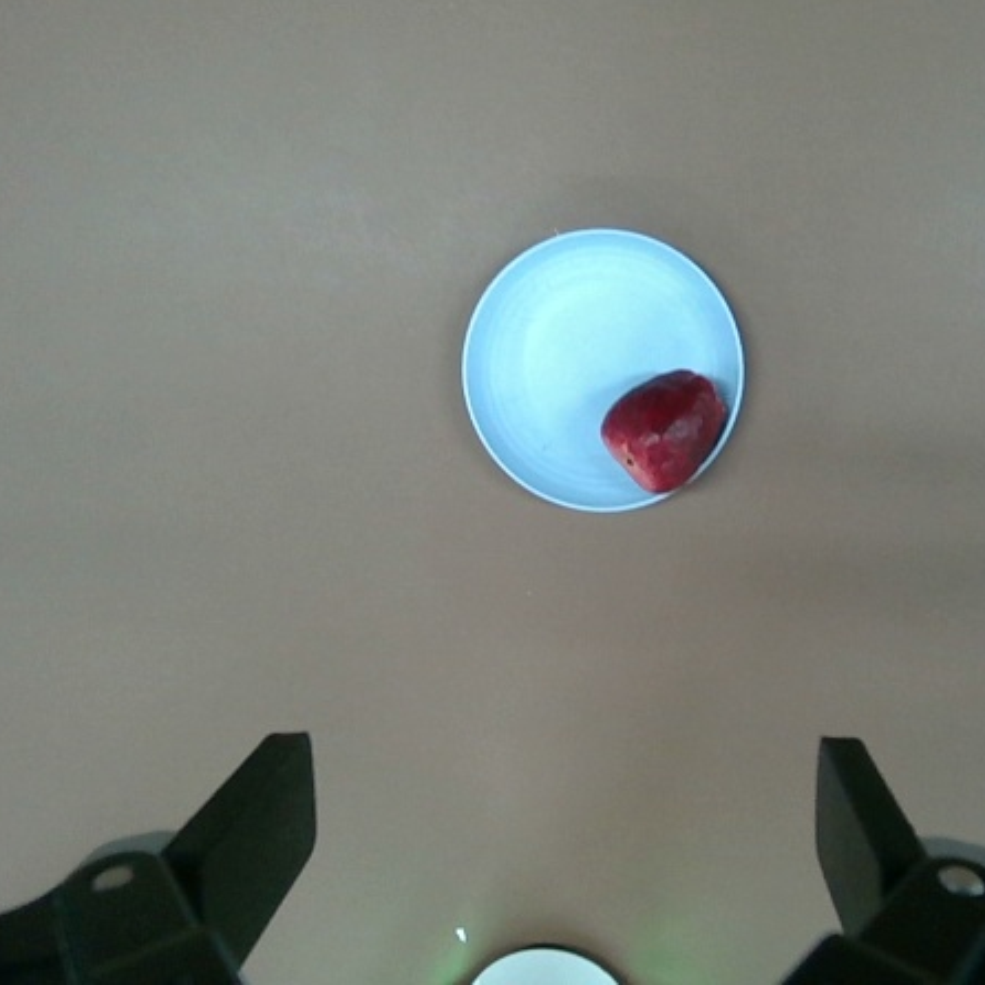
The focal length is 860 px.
Is it a move to the right to line the TCP up with the apple?
Options: No | Yes
Yes
Self-check: in my camera frame, up or down to aim at the apple?
Options: up | down
up
How far must the end effector move forward until its tips are level with the apple?
Options: 40.3 centimeters | 100.6 centimeters | 63.6 centimeters
40.3 centimeters
